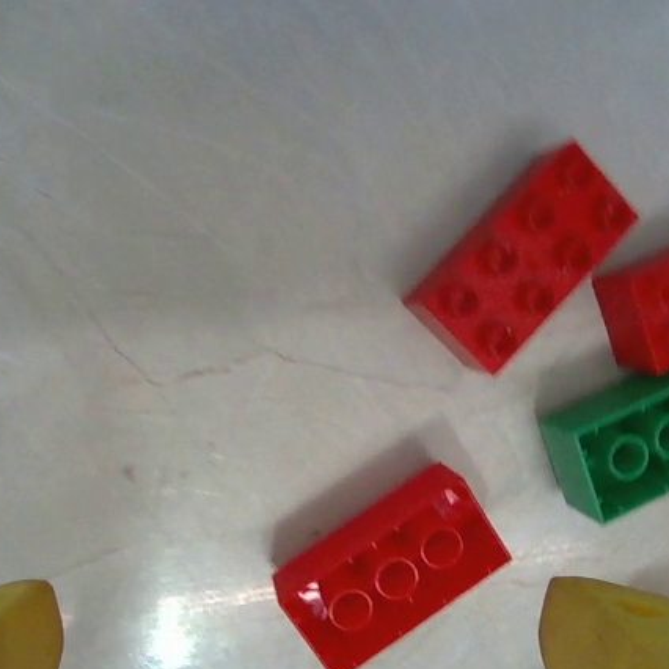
### Compared with the jaws, is the red oblong brick on the left or the right?
Right.

